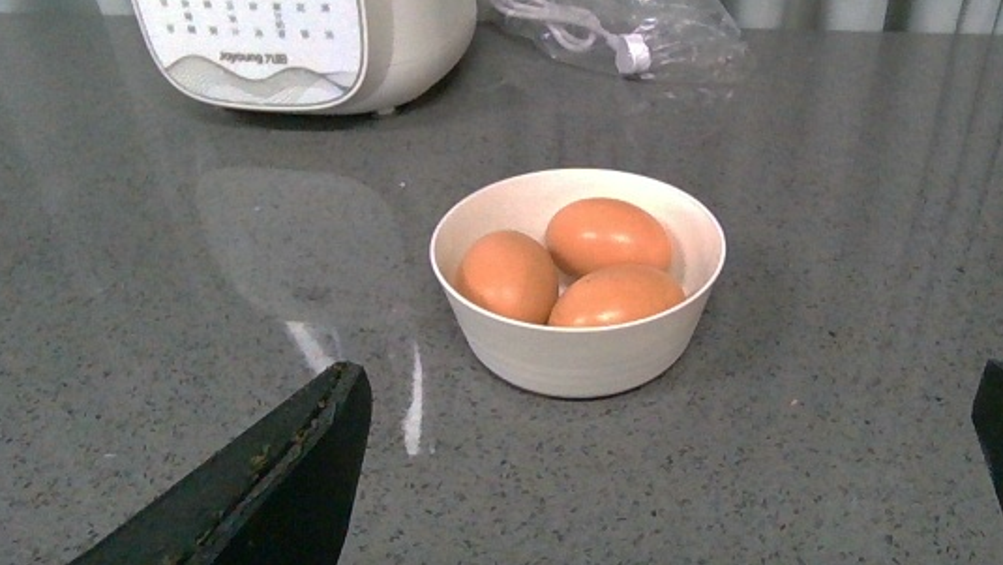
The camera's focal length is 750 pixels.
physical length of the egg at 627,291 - 5 cm.
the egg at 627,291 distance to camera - 28 cm.
